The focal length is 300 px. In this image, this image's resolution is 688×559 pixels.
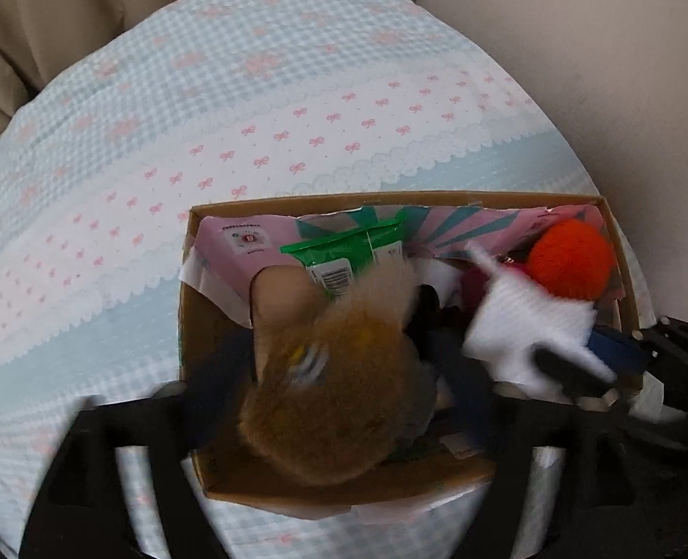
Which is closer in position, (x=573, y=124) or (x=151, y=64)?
(x=151, y=64)

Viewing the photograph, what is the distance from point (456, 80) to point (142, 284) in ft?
1.518

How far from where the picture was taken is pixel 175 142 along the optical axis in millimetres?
291

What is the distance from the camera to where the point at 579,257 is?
178mm

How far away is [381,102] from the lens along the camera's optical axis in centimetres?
31.4

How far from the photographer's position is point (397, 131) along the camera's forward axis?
305mm

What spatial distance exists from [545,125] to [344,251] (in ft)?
1.261

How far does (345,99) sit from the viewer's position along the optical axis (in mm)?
313

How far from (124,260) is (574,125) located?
68.8 centimetres

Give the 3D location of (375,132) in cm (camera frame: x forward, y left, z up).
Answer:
(30.3, -3.5, 16.0)

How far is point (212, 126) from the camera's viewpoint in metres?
0.297

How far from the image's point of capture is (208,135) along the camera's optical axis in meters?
0.294

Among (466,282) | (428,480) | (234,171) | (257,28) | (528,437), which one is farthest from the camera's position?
(257,28)

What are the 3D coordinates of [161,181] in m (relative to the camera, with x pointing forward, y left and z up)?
(0.281, 0.204, 0.105)

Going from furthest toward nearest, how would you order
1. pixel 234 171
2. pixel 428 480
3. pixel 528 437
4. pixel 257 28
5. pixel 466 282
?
pixel 257 28, pixel 234 171, pixel 466 282, pixel 428 480, pixel 528 437

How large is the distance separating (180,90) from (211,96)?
0.058 metres

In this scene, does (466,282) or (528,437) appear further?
(466,282)

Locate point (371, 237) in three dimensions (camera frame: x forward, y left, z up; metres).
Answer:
(0.190, -0.017, 0.027)

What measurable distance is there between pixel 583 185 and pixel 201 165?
49.2cm

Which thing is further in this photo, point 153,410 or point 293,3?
point 293,3

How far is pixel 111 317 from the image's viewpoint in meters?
0.246

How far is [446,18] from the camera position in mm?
457

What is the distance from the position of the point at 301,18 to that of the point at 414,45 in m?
0.183
